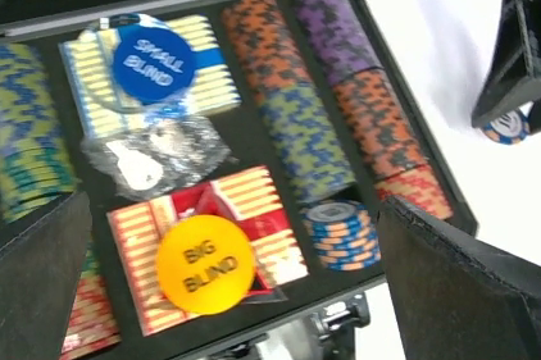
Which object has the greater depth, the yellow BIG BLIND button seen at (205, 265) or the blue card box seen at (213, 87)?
blue card box
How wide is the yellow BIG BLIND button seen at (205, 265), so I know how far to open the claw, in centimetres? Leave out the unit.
4.9
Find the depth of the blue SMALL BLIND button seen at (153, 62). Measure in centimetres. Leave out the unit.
28.4
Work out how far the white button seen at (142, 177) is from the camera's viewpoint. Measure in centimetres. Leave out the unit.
27.4
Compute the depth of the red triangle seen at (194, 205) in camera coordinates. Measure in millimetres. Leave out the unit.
271
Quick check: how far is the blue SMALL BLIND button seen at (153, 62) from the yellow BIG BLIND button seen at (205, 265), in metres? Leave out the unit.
0.117
